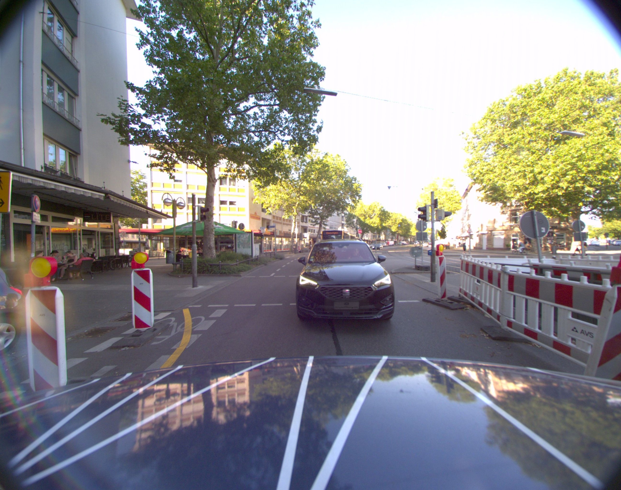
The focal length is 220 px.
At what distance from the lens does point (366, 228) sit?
7952 cm

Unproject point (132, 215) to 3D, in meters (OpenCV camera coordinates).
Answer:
(-12.04, -2.15, 14.63)

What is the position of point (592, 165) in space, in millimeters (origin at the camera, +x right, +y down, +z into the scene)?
(26945, -7891, 20933)

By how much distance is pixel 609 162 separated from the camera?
2197 cm

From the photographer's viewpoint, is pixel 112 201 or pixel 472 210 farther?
pixel 472 210

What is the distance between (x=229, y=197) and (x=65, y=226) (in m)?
21.6

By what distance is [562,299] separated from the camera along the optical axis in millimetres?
2484

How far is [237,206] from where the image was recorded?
3198 centimetres

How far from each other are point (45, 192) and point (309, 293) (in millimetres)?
10760

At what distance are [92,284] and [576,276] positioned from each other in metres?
15.5

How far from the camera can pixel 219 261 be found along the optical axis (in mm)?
11535

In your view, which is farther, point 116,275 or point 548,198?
point 548,198

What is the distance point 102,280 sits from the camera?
32.4 ft

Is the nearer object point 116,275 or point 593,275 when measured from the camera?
point 593,275

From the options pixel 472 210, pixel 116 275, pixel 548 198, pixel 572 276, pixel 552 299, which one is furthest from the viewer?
pixel 472 210

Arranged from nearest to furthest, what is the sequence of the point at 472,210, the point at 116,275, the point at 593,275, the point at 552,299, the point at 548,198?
the point at 552,299, the point at 593,275, the point at 116,275, the point at 548,198, the point at 472,210

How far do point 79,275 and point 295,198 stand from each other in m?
25.7

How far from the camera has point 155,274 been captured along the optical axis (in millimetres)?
12088

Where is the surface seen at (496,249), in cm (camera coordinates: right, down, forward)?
(3458, 38, 4088)

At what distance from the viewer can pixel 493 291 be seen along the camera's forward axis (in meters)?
3.77

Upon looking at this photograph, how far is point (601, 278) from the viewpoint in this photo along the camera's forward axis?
14.3ft

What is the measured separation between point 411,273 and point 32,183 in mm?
14040

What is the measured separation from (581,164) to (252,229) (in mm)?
37998
